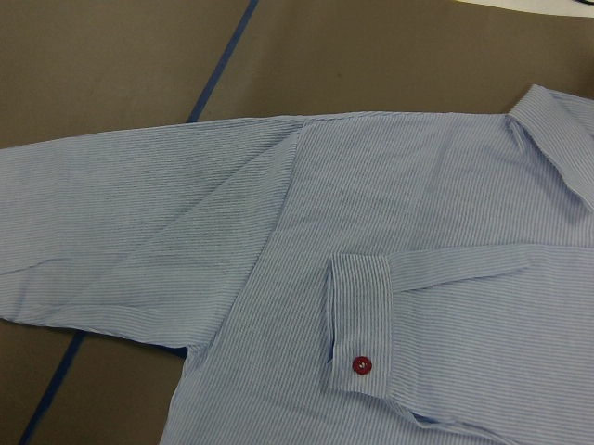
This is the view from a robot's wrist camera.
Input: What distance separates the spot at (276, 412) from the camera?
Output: about 30.6 centimetres
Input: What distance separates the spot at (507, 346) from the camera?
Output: about 30.3 centimetres
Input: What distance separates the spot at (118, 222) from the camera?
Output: about 38.0 centimetres
